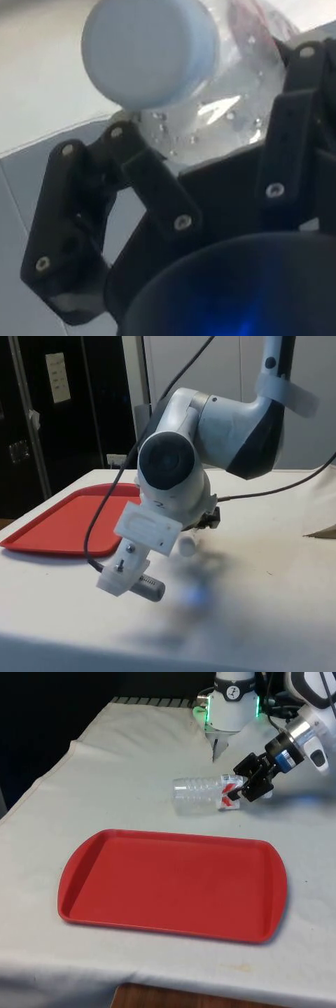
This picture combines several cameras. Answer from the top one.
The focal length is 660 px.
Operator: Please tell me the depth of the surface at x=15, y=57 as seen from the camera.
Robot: 281 mm
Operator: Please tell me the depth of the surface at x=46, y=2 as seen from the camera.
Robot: 221 mm
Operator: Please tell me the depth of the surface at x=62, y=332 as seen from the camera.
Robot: 1248 mm
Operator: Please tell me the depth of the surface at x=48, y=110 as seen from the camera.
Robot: 489 mm
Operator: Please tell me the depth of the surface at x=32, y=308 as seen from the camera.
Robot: 1237 mm
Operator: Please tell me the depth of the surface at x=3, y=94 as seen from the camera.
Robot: 357 mm
